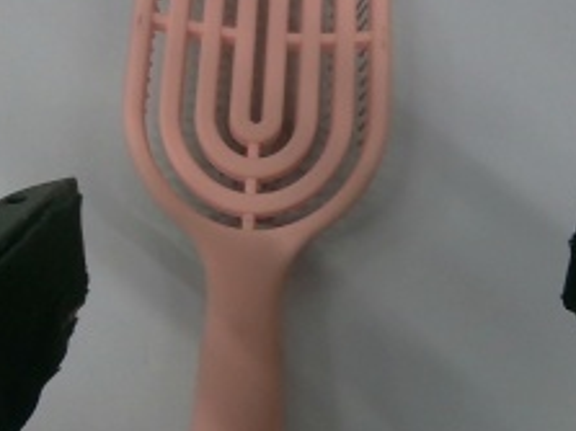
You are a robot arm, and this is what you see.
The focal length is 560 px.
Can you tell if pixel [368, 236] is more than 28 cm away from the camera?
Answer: No.
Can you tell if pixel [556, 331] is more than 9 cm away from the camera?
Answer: Yes.
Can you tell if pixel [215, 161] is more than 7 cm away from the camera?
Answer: Yes.
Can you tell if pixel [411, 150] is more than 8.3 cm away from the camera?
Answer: Yes.
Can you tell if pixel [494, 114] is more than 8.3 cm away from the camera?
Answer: Yes.
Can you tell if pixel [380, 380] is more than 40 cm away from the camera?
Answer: No.
